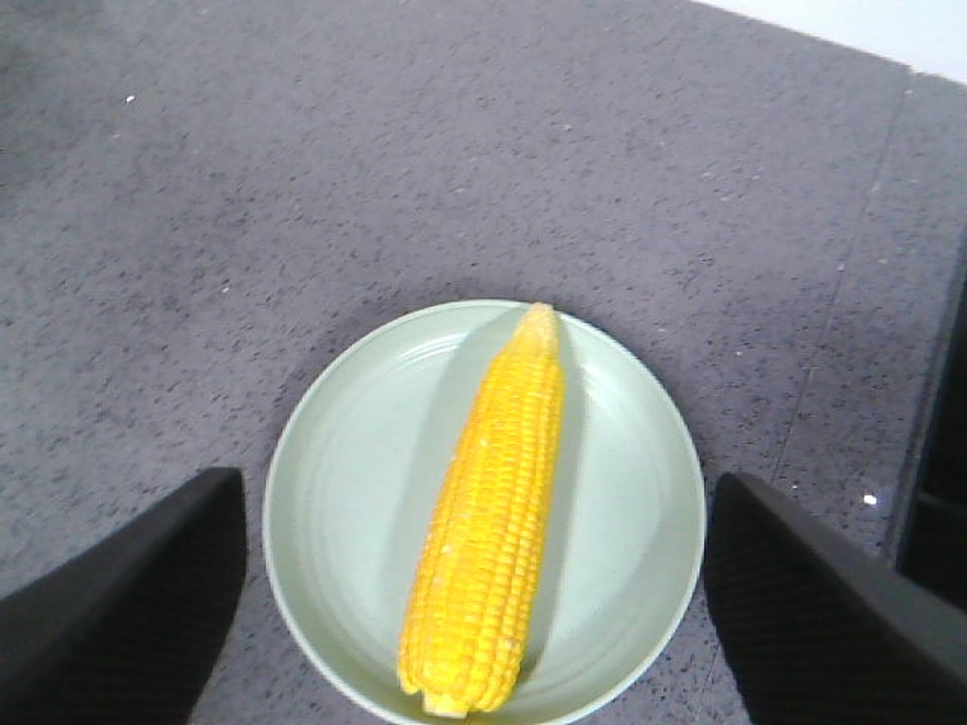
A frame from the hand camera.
The distance from the fingertips to the bright yellow husked corn cob at pixel x=469, y=612 is 188 mm.
The light green plate at pixel x=367, y=441 lies to the gripper's left.
Along where the gripper points, the separation between its tips and the light green plate at pixel x=367, y=441 is 223 mm.
